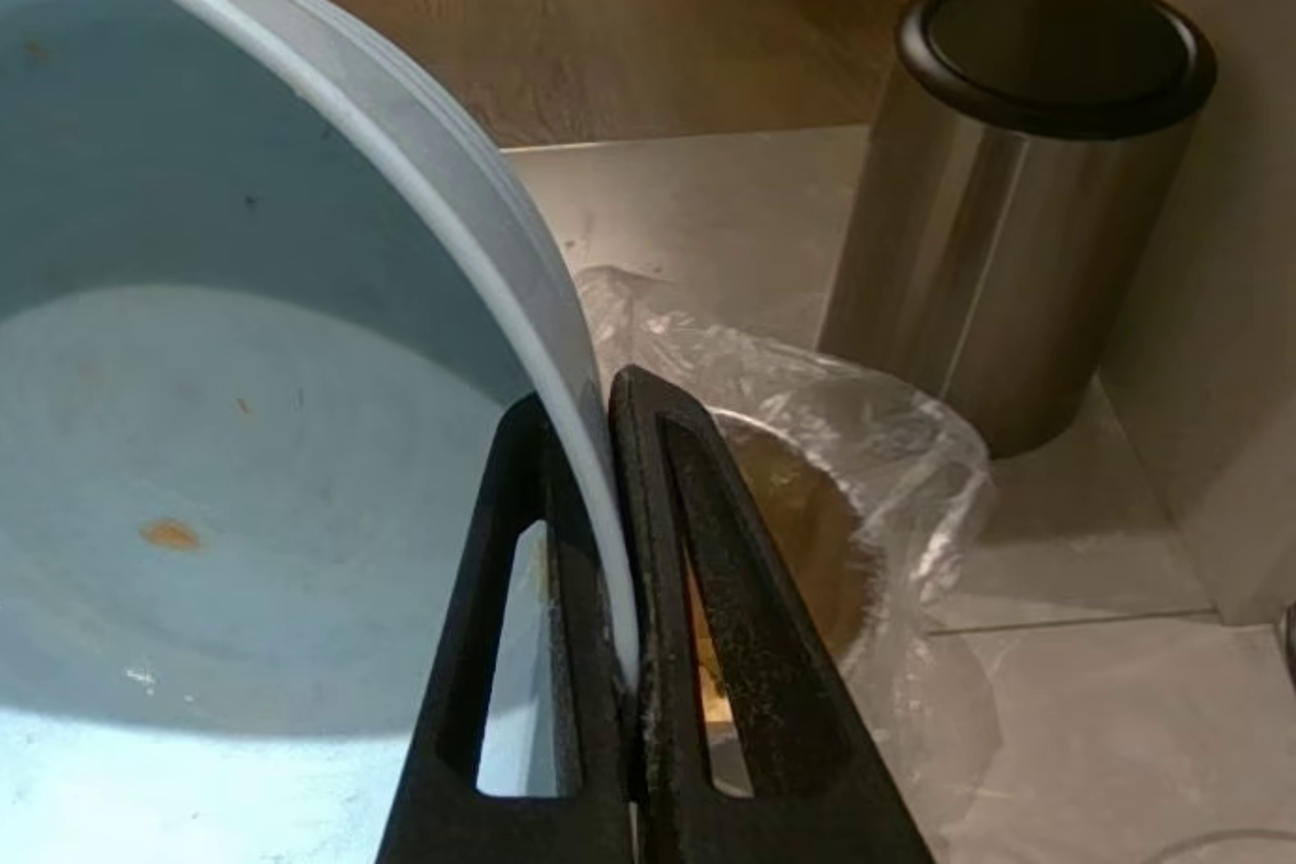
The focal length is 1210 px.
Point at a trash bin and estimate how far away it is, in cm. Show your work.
Position in the image: (1054, 76)
Endpoints: (870, 141), (1139, 253)
Span in pixels = √((1139 − 870)² + (253 − 141)²) = 291 px
Actual span ≈ 19.7 cm
Distance = focal length × actual span / span in pixels = 1210 × 19.7 / 291 = 81.9 cm
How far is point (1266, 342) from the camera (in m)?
0.79
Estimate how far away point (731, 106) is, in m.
1.31
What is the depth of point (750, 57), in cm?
136.7
